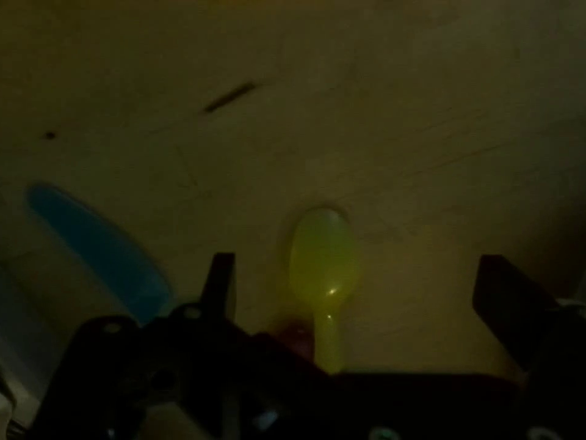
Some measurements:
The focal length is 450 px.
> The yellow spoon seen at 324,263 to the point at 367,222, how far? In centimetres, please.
around 2.6 centimetres
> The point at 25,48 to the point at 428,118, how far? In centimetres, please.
around 14.7 centimetres
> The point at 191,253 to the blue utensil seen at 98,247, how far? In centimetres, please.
around 3.9 centimetres
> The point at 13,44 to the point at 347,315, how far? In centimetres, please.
around 18.2 centimetres
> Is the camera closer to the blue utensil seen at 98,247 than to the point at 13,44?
no
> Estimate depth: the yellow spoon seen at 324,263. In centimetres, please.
around 20.3 centimetres
